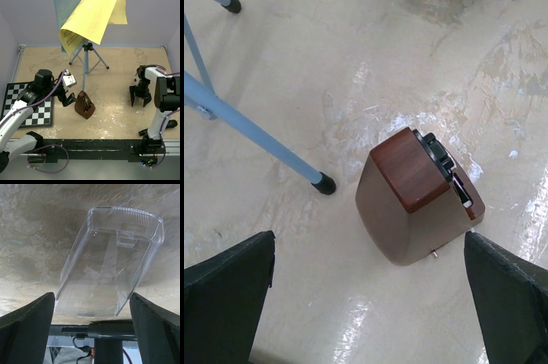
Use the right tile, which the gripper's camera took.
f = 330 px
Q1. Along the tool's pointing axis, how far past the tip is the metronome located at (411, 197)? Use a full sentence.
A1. The along-axis distance from the fingertips to the metronome located at (411, 197) works out to 18mm.

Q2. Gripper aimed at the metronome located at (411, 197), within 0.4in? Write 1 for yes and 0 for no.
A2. 0

